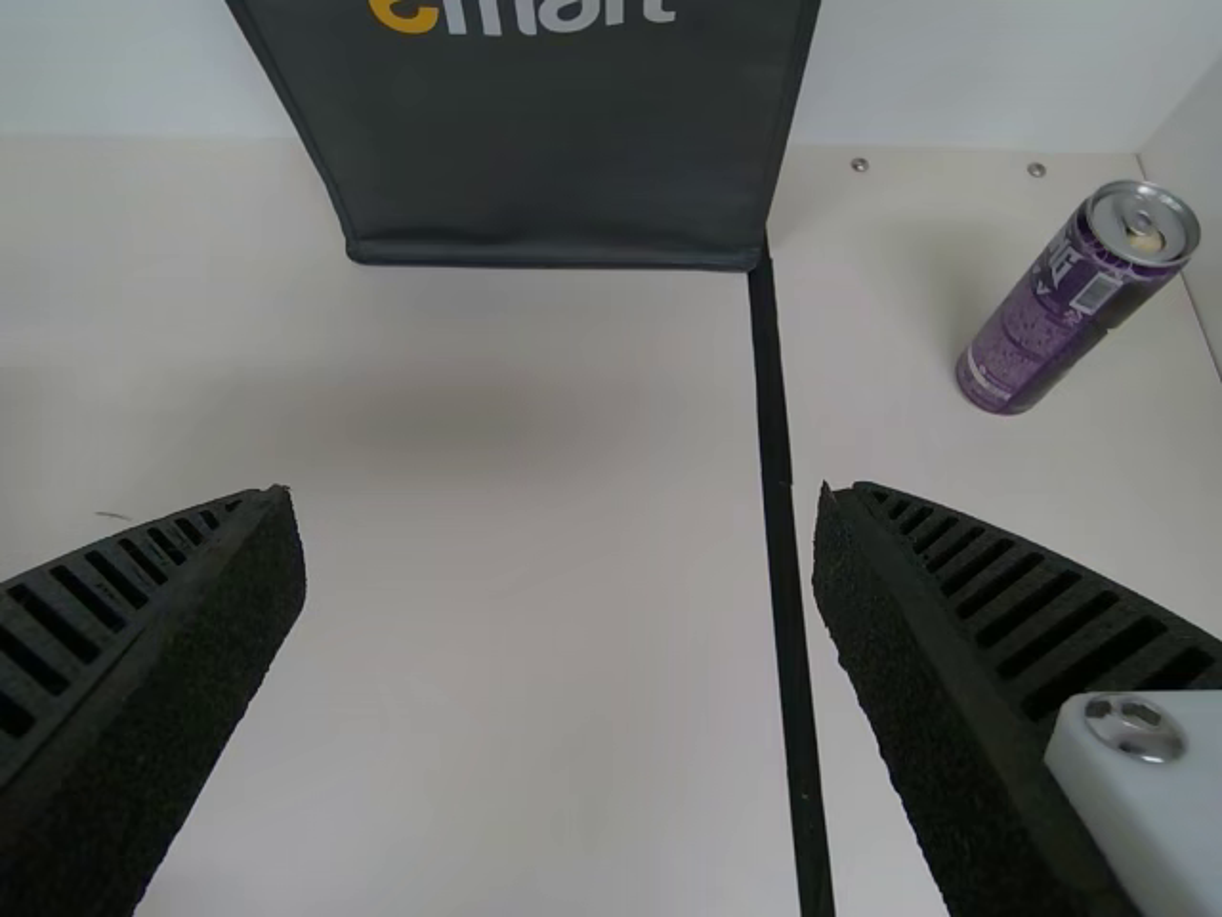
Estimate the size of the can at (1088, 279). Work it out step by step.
Physical size ≈ 15.7 cm
Opposite edges: (969, 399), (1173, 195)
Apparent size = √((1173 - 969)² + (399 - 195)²) = 288 px
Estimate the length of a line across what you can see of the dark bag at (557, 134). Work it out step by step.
Physical size ≈ 29.1 cm
Opposite edges: (302, 134), (787, 134)
Apparent size = 787 - 302 = 485 px
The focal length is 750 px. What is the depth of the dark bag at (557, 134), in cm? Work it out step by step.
Distance = focal length · physical size / apparent size = 750 · 29.1 / 485 = 45.0 cm
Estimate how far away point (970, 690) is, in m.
0.072
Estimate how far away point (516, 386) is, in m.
0.498
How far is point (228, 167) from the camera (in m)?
0.579
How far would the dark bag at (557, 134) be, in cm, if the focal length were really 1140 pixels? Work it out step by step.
Distance = focal length · physical size / apparent size = 1140 · 29.1 / 485 = 68.4 cm
